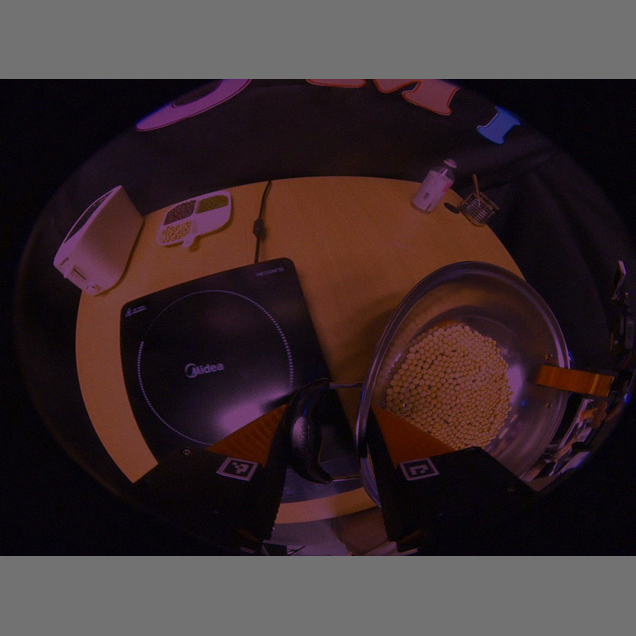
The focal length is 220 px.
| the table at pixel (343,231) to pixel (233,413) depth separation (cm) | 16.4 |
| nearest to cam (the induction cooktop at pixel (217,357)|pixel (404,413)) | pixel (404,413) |
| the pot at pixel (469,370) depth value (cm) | 19.2 |
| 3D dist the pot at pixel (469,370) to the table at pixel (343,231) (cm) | 32.1 |
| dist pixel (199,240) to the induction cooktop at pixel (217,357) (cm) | 25.9 |
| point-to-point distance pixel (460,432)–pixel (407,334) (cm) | 14.9 |
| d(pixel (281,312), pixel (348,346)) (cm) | 10.5 |
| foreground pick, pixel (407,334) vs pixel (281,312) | pixel (407,334) |
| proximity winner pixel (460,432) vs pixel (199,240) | pixel (460,432) |
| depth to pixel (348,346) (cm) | 27.9 |
